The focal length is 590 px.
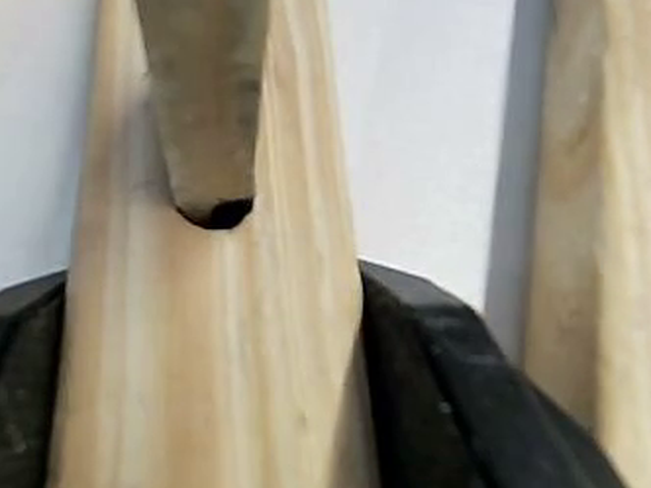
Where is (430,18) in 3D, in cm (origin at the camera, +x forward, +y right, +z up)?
(13.8, 2.4, 5.1)

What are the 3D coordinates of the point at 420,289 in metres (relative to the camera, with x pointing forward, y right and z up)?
(0.088, 0.013, -0.006)

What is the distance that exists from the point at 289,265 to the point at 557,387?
0.045 metres

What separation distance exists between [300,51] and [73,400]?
69 mm

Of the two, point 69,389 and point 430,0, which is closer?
point 69,389

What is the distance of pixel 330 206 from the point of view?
0.094 metres

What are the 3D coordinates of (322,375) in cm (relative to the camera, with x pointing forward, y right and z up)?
(8.1, -0.1, -1.8)

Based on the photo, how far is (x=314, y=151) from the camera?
9.7 centimetres

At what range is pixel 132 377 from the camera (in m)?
0.074

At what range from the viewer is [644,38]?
11.5cm

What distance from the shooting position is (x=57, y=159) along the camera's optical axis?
108mm

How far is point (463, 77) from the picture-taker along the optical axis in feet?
0.435

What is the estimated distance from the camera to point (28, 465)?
69 millimetres

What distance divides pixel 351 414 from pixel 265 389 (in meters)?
0.013

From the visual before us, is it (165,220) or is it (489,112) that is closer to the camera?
(165,220)

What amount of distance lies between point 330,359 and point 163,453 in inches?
0.98

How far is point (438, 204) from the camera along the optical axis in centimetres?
11.9

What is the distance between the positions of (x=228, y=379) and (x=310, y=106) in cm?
4.8

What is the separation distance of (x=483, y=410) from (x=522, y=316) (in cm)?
5.3

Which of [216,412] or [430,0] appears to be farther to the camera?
[430,0]

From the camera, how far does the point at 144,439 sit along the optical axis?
0.073 meters
